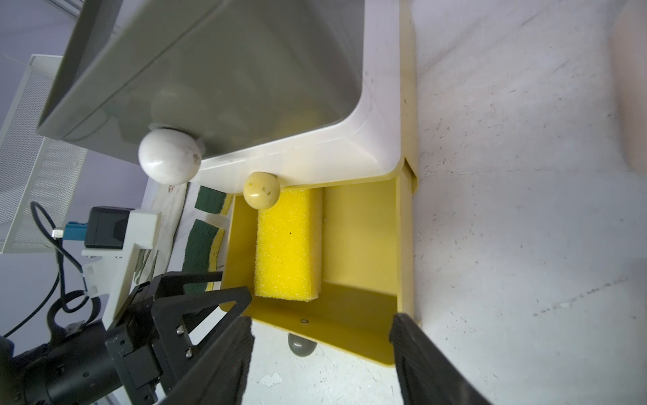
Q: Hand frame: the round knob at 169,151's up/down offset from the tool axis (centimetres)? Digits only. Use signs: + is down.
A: -5.7
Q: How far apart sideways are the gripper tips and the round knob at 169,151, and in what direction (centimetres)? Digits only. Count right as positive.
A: -7.6
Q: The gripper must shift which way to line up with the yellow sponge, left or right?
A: left
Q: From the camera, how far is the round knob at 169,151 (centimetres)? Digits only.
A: 11.4
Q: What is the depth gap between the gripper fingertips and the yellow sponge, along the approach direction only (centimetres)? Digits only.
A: 12.8
